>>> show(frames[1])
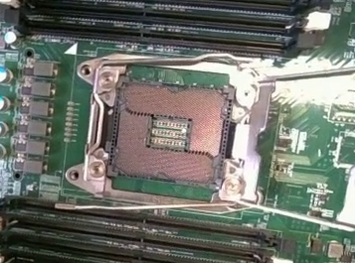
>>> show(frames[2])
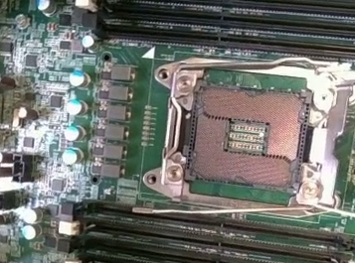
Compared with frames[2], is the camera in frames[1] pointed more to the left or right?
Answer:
right
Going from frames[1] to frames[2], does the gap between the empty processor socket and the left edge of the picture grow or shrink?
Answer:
grow
